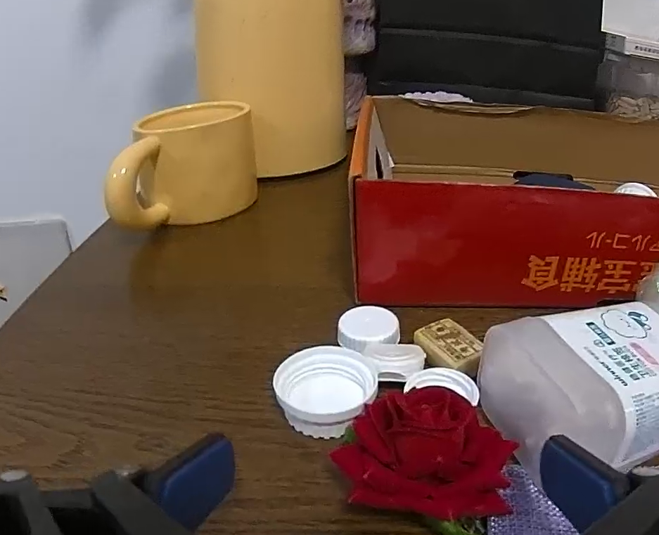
Give me the depth of pixel [56, 195]. Give it in cm. Answer in JSON.
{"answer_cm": 82.9}
Determine the distance from pixel [43, 91] to pixel [56, 195]. Give it in cm. Answer in JSON.
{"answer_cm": 18.5}
For this photo, is pixel [261, 330] or pixel [423, 143] closer to the camera? Answer in JSON.
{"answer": "pixel [261, 330]"}
